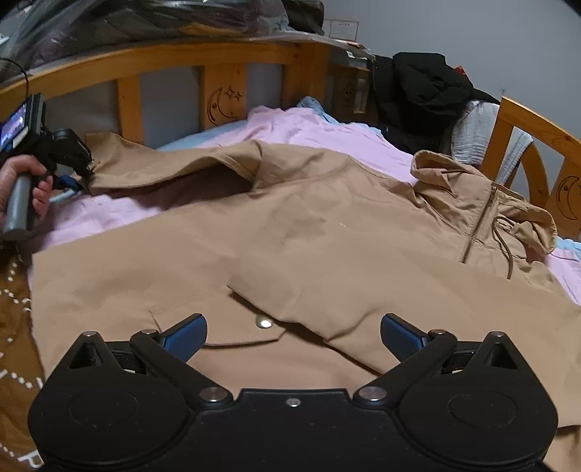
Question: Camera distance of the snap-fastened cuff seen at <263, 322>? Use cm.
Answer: 21.3 cm

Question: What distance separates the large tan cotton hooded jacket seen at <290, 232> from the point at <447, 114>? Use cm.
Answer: 74.9 cm

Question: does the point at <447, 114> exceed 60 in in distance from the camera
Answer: No

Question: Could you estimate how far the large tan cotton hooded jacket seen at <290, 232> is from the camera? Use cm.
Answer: 29.5 cm

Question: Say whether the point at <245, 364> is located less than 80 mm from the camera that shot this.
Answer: No

